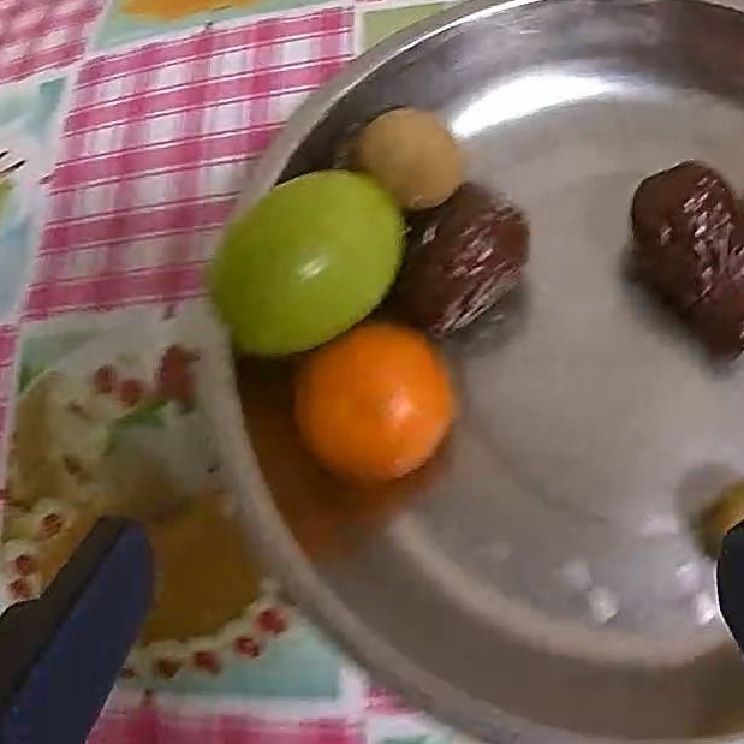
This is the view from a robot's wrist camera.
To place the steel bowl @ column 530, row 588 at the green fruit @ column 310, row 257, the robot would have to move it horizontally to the left in the image.
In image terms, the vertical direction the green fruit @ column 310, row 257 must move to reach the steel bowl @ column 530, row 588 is down.
